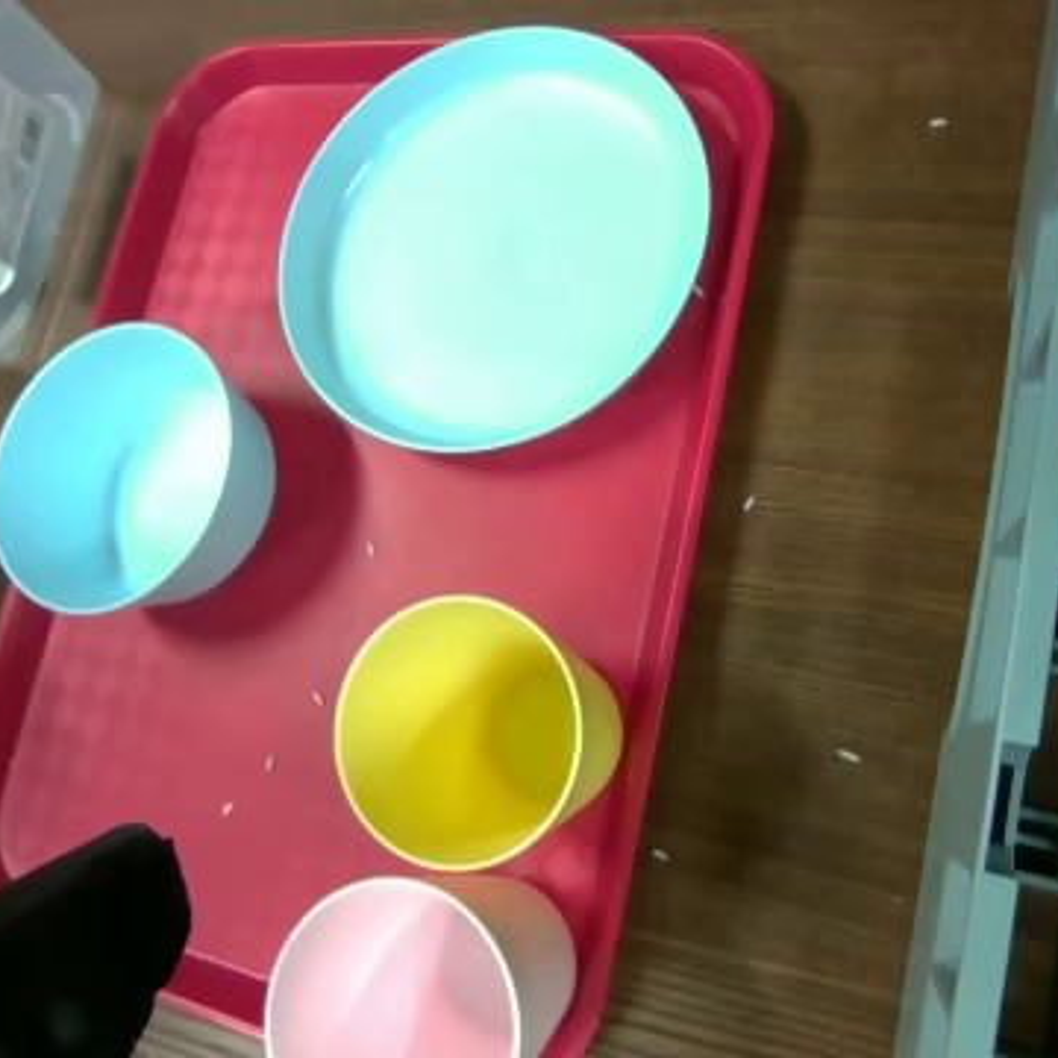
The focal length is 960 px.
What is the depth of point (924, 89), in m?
0.36
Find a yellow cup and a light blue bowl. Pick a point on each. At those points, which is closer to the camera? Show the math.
Yellow cup: pixel (477, 715), depth ~ 33.4 cm
Light blue bowl: pixel (498, 224), depth ~ 39.9 cm
Comparison: 33.4 < 39.9
Closer: yellow cup
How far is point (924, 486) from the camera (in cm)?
33.2
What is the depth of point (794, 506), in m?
0.34
